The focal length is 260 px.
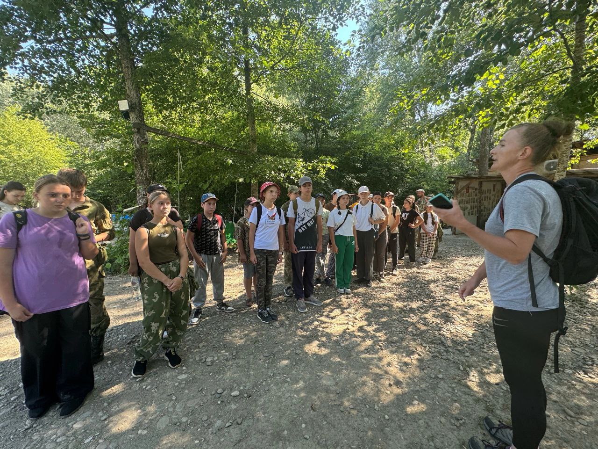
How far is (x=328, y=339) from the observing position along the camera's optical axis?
11.7 feet

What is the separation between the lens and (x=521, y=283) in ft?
4.94

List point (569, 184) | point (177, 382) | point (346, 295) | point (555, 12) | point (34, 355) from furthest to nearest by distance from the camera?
point (346, 295)
point (555, 12)
point (177, 382)
point (34, 355)
point (569, 184)

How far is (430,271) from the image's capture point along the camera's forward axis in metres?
6.70

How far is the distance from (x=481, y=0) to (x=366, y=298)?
16.4ft

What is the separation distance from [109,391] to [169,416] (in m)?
0.80

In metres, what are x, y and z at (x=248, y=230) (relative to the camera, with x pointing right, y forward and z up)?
(-0.84, 4.38, -0.10)

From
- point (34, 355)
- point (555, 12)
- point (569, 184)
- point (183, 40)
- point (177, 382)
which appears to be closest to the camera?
point (569, 184)

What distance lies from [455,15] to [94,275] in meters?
5.53

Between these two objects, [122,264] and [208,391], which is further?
[122,264]

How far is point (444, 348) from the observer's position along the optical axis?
3.33 meters

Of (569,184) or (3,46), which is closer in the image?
(569,184)

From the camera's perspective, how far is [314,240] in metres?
4.41

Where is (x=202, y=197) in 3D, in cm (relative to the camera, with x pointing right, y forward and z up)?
(-146, 398, 41)

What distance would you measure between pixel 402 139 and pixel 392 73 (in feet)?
37.4

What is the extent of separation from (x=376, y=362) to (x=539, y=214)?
7.75ft

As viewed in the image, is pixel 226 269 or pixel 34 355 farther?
pixel 226 269

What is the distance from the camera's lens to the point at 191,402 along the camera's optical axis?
246 centimetres

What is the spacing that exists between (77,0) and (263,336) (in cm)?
827

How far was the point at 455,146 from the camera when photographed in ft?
23.1

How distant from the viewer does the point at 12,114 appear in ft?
54.5

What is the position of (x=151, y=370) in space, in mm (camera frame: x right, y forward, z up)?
(-1640, 2916, -1619)

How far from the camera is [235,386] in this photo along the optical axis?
8.72 ft
